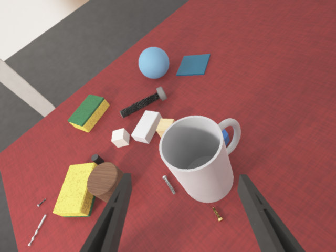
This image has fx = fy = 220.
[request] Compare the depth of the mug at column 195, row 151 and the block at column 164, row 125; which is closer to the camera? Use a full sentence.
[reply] Of the mug at column 195, row 151 and the block at column 164, row 125, nearest the camera position is the mug.
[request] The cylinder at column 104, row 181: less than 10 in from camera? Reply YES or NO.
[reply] NO.
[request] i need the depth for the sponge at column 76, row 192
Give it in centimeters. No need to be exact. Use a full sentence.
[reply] The range from the camera to the sponge at column 76, row 192 is 39 cm.
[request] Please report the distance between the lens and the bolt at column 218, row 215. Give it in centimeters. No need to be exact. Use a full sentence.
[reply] The bolt at column 218, row 215 has a depth from the camera of 31 cm.
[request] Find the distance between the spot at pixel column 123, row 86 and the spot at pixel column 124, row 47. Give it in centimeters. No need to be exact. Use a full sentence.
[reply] From the spot at pixel column 123, row 86 to the spot at pixel column 124, row 47 it is 227 cm.
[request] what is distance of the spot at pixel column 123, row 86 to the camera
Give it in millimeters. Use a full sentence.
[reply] Relative to the camera, the spot at pixel column 123, row 86 sits at a depth of 582 mm.
